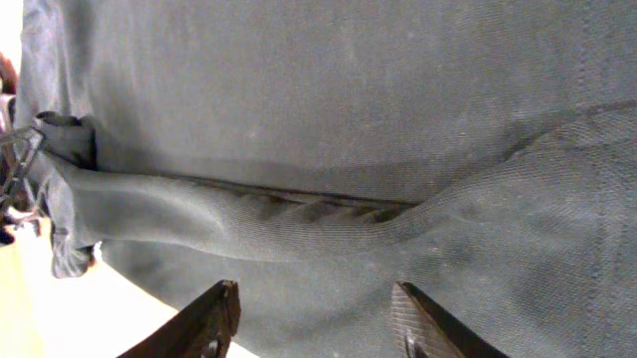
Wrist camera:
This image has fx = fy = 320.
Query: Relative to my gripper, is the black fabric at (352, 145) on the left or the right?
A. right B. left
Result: A. right
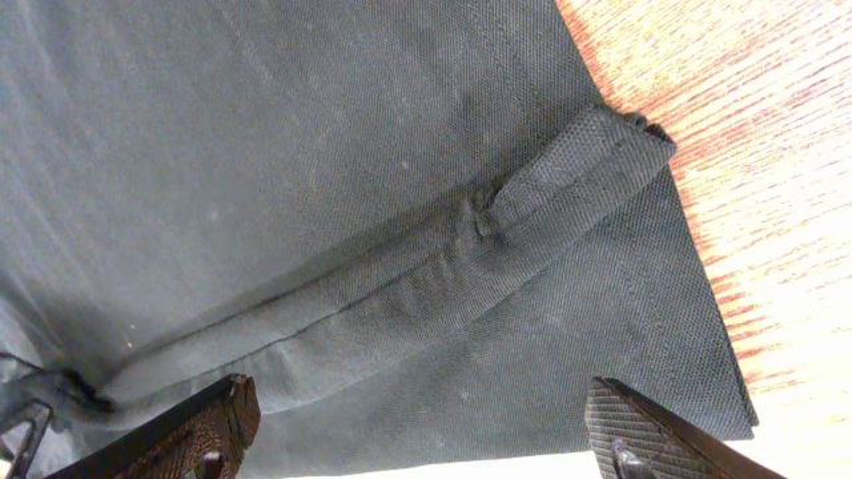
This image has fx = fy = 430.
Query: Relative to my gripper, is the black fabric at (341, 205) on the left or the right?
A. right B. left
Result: B. left
